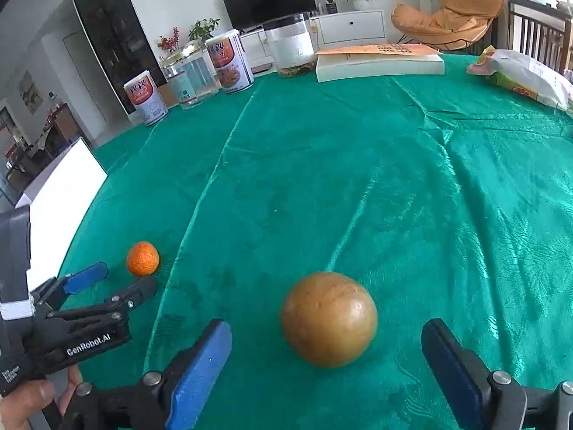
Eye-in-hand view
Any idea how wide the brown fruit seen at 329,314 is? Measure in cm. Answer in JSON. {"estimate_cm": 4.4}
Which is the more faraway one, the brown fruit seen at 329,314 or the orange seen at 142,258? Answer in JSON. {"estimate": "orange"}
